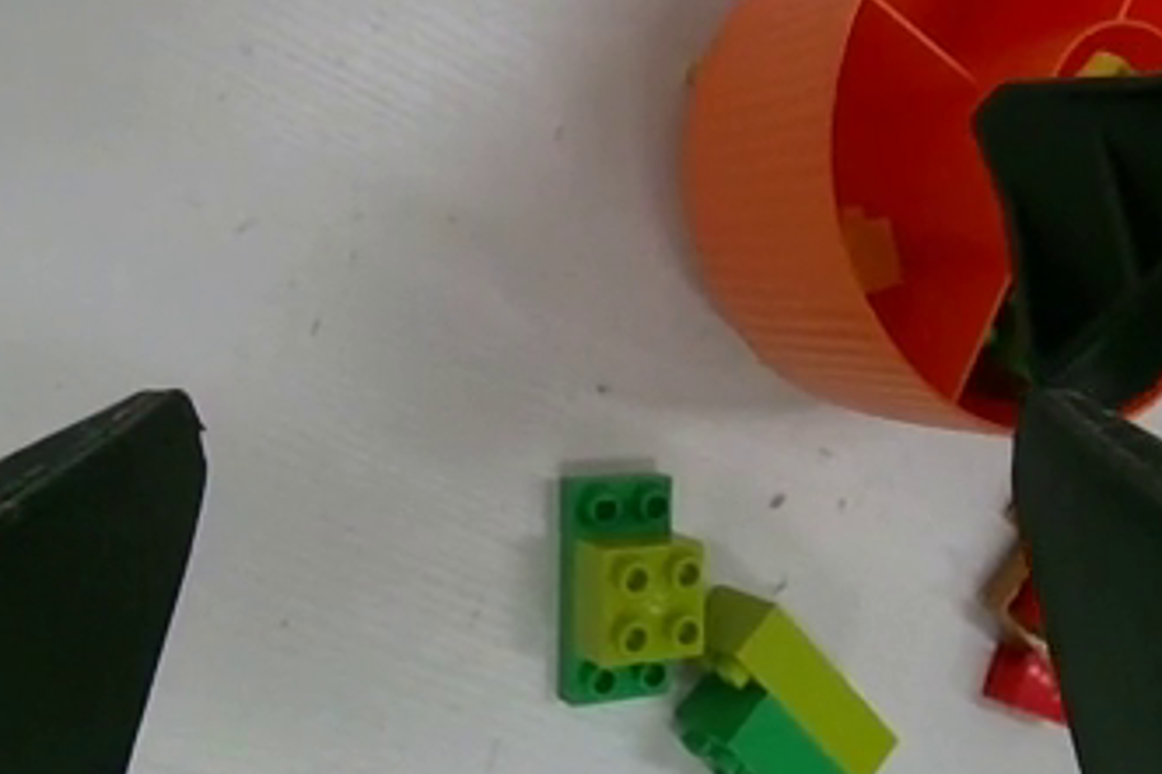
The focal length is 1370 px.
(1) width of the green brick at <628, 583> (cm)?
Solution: ~3.9 cm
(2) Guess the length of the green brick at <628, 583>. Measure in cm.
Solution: ~6.3 cm
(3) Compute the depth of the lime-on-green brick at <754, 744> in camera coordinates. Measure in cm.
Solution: ~38.5 cm
